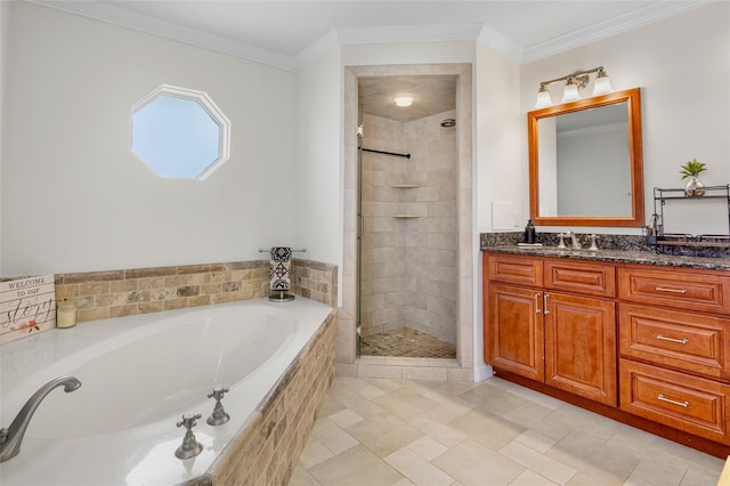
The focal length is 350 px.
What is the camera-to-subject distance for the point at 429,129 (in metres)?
3.53

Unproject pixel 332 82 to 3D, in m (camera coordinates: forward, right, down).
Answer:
(2.63, -0.25, -1.22)

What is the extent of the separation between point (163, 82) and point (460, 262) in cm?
246

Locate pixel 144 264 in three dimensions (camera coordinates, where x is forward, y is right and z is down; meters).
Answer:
(2.35, -1.50, 0.14)

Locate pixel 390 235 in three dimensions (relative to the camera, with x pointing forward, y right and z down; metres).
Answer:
(3.66, 0.27, -0.08)

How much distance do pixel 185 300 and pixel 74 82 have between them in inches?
59.9

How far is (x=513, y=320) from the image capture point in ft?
7.74

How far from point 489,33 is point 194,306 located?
9.59 feet

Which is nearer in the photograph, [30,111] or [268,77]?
[30,111]

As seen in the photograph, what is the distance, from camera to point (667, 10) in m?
2.14

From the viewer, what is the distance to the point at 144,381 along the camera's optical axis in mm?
1835

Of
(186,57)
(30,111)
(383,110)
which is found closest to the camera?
(30,111)

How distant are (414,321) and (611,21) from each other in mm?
2918

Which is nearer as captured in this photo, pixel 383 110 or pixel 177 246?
pixel 177 246

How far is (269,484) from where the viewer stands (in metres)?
1.20

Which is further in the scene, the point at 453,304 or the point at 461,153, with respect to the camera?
the point at 453,304

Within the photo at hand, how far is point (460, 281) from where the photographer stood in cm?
254

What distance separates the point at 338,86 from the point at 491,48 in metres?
1.18

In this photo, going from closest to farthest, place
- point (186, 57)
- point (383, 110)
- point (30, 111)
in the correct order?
point (30, 111) < point (186, 57) < point (383, 110)

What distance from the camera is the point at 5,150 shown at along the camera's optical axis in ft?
6.34

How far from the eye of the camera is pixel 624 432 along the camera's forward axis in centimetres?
186

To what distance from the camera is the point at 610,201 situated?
2.41 meters

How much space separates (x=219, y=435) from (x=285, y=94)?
2694mm
